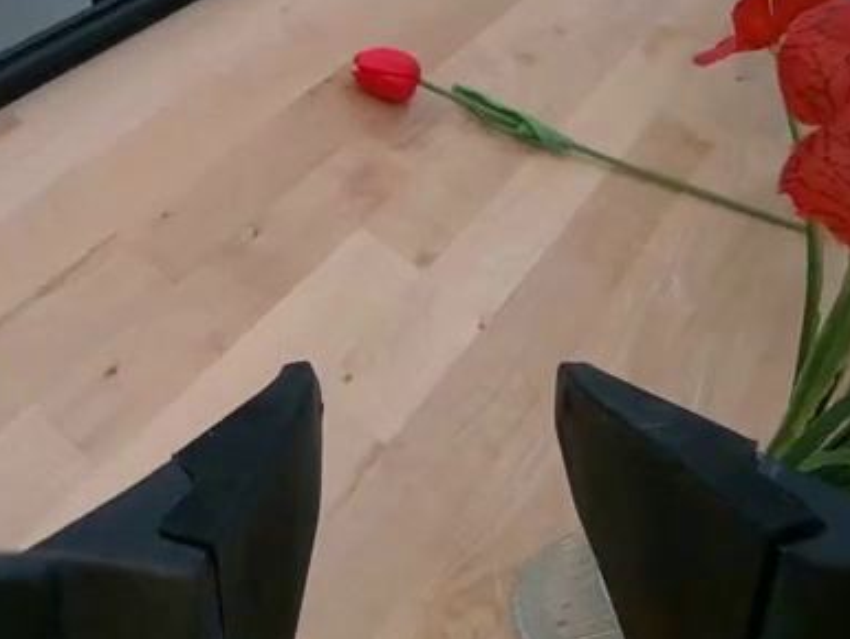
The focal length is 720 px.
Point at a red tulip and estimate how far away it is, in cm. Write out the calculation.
Position in the image: (386, 65)
Endpoints: (355, 70), (419, 79)
Span in the image = √((419 − 355)² + (79 − 70)²) = 65 px
Physical span ≈ 4.4 cm
Distance = focal length × physical span ÷ span in the image = 720 × 4.4 ÷ 65 = 48.7 cm
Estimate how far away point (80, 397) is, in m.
0.35
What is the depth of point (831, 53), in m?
0.07
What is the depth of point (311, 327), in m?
0.40
